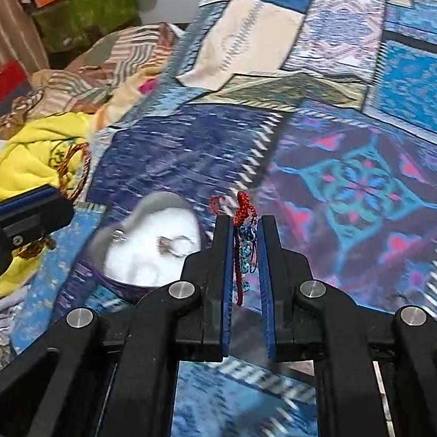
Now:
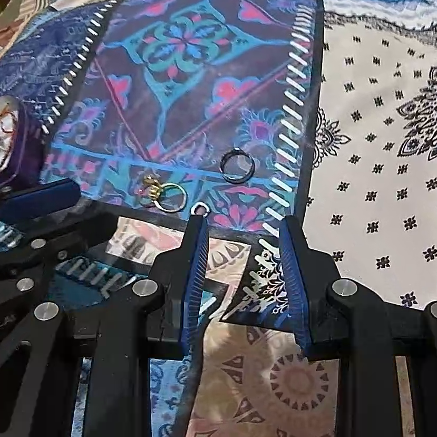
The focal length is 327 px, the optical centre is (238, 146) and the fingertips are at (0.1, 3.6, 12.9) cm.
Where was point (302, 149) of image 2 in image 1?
out of view
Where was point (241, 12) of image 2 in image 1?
[401, 165]
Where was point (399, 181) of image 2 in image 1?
out of view
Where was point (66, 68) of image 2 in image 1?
[231, 176]
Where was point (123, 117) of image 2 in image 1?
[304, 248]
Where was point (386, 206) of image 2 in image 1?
out of view
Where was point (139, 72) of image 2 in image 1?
[321, 209]
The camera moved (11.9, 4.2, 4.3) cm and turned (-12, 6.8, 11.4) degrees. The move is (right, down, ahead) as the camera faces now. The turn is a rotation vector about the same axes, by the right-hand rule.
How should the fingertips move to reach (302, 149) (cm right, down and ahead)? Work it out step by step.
In image 1: out of view, so can't triangulate
Estimated depth ~ 20.4 cm
Right of the camera = (x - centre x) * depth / focal length = (302 - 238) * 20.4 / 327 = 4.0 cm
Down from the camera = (y - centre y) * depth / focal length = (149 - 146) * 20.4 / 327 = 0.2 cm
Offset = (right, down, depth) - fingertips = (4.0, 0.2, 20.4) - (0.1, 3.6, 12.9) = (3.9, -3.4, 7.5) cm
Would closing now pinch that exact spot? no
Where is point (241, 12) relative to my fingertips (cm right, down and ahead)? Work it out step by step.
In image 1: (401, 165)
Lens distortion: too large to triangulate
Estimated depth ~ 26.3 cm
Right of the camera ~ 0.2 cm
Down from the camera ~ -11.4 cm
Offset = (right, down, depth) - fingertips = (0.2, -11.4, 26.3) - (0.1, 3.6, 12.9) = (0.1, -15.0, 13.4) cm
Would closing now pinch that exact spot? no
